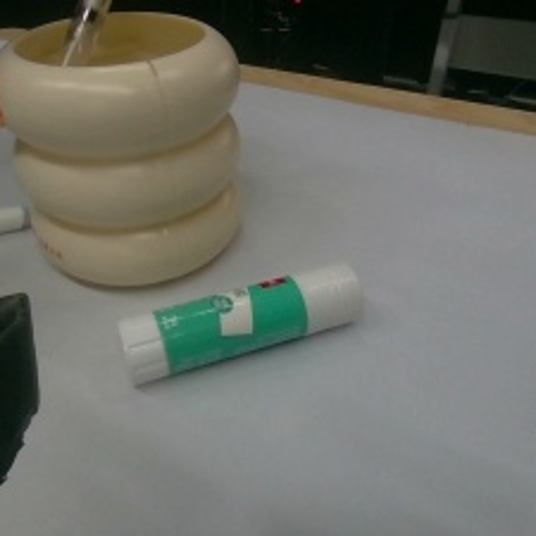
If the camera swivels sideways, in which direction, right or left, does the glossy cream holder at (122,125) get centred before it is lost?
left
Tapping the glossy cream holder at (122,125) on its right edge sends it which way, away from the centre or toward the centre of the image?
away from the centre
